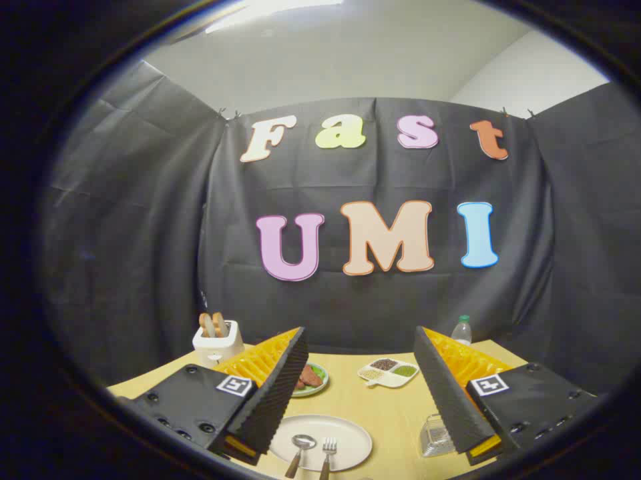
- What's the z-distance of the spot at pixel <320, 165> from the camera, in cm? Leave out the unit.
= 97.2
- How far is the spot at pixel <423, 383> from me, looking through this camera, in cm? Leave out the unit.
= 43.8
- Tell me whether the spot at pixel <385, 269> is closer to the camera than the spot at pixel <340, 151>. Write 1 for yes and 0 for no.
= 1
